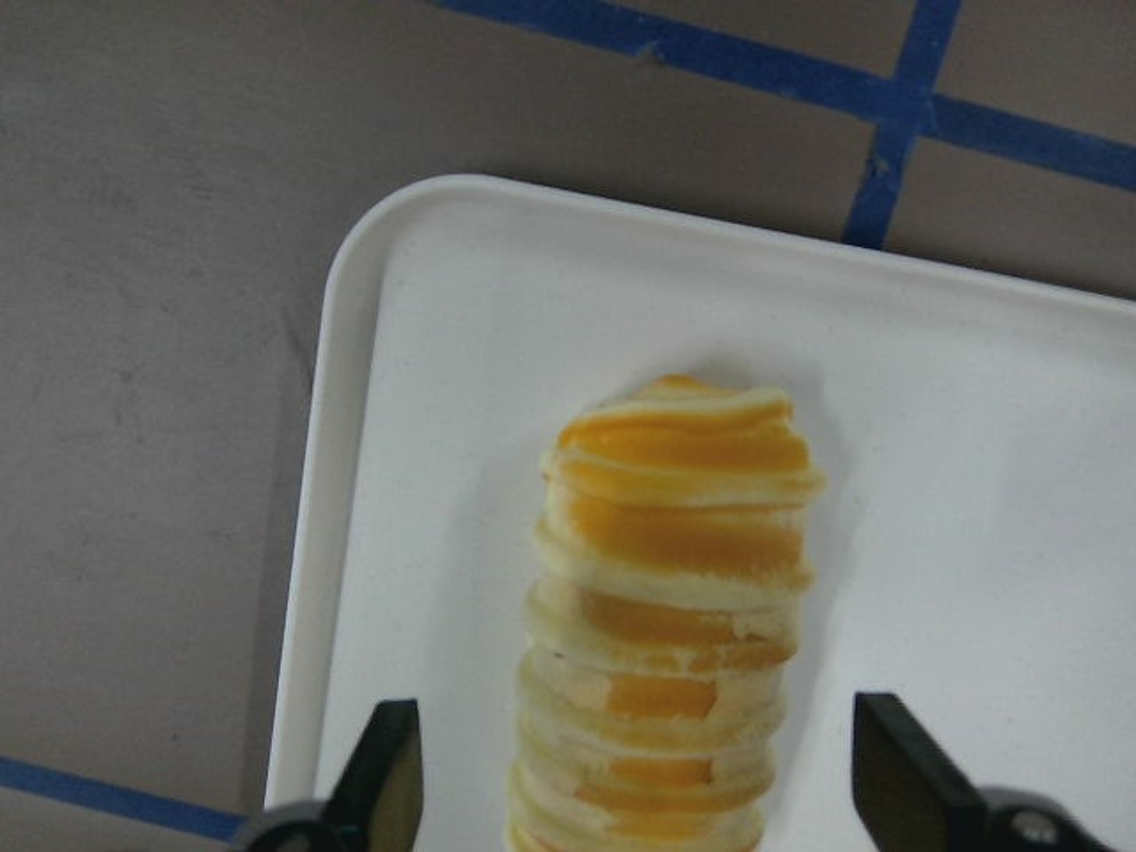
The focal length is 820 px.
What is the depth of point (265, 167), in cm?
20.0
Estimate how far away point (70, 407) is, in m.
0.215
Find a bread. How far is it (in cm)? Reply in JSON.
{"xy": [670, 586], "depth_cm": 17.2}
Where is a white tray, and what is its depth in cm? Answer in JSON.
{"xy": [994, 531], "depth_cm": 21.1}
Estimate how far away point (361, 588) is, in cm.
22.2
